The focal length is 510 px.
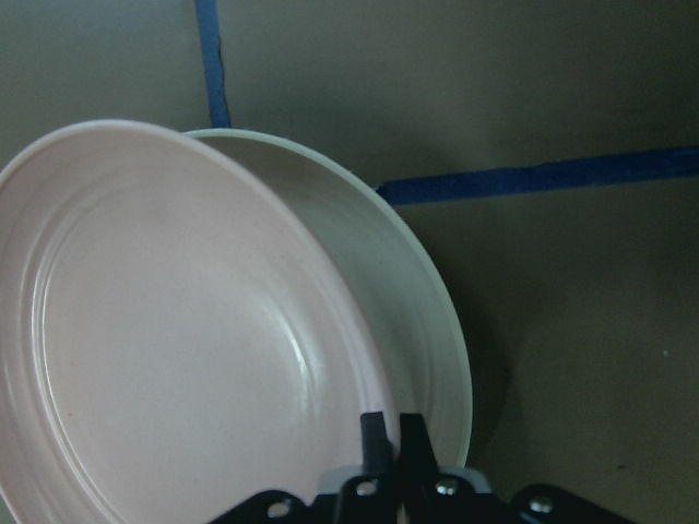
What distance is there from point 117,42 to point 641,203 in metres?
0.23

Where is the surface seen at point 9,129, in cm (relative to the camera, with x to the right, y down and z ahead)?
(-18.0, -7.1, 26.5)

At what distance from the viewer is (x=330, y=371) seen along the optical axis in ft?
0.62

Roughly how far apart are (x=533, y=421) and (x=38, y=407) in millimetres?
220

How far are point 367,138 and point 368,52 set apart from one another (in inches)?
1.26

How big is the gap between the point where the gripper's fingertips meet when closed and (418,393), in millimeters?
42

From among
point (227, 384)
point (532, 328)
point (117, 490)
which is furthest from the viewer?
point (117, 490)

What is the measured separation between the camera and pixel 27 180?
0.20 meters

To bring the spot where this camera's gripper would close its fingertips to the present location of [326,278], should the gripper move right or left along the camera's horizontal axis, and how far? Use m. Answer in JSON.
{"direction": "left", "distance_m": 0.022}

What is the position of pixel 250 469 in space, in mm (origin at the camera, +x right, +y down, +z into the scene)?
(-42, 85, 210)

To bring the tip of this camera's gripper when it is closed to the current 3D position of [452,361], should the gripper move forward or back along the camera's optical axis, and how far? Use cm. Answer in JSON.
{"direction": "forward", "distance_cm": 2.6}

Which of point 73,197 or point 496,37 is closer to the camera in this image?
point 496,37

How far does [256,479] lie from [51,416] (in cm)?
10.6

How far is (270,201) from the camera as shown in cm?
17.6

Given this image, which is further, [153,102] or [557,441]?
[153,102]

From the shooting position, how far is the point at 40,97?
254mm

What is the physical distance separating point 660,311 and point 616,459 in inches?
2.28

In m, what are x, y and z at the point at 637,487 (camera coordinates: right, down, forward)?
(0.105, 0.083, 0.187)

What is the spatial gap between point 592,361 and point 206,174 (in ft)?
0.51

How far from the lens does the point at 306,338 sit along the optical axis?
19.4 centimetres

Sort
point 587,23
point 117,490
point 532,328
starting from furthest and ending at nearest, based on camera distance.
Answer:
point 117,490
point 532,328
point 587,23

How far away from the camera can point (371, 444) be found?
0.448 feet

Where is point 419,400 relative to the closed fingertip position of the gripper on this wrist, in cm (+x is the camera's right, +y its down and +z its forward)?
(1.4, -0.4, 3.9)

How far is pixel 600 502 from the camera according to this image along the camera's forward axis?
0.629ft

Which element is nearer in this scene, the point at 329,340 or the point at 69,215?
the point at 329,340

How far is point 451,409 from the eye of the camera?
7.48 inches

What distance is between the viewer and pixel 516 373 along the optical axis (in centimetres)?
19.5
